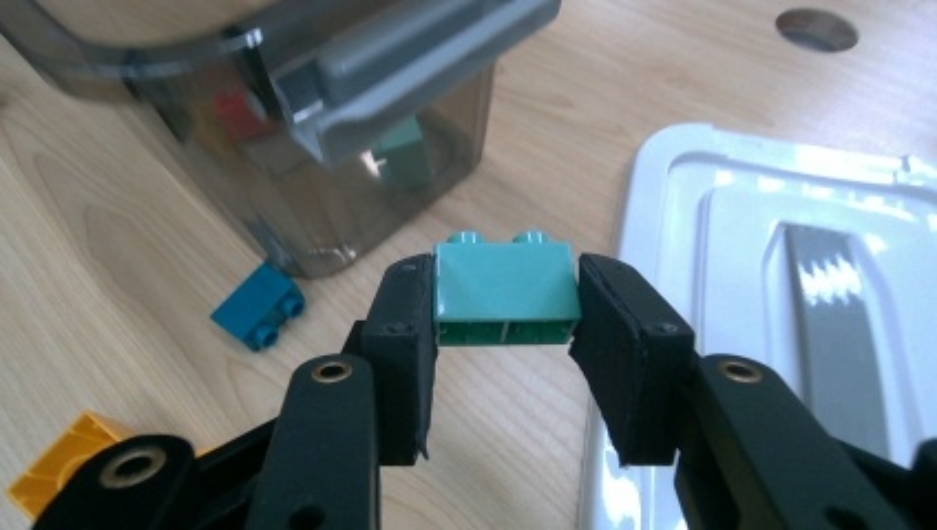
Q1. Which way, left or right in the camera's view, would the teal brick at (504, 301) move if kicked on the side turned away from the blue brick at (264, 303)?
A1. left

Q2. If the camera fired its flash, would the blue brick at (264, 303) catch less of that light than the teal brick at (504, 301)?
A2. yes

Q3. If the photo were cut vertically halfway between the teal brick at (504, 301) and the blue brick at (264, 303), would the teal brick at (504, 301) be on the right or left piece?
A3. right

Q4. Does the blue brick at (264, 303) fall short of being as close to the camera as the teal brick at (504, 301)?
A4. yes

